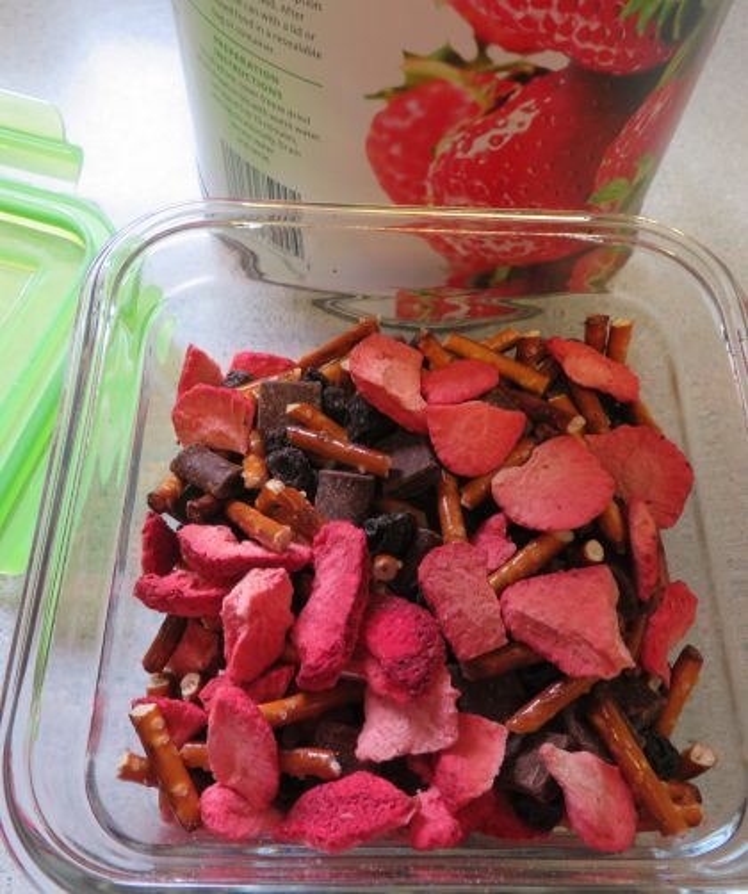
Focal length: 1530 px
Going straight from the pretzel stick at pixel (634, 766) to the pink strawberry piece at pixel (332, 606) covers 0.073 m.
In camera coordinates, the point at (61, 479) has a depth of 0.351 m.
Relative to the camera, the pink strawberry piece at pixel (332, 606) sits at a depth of 0.327 m.
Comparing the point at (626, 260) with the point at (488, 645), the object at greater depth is the point at (626, 260).
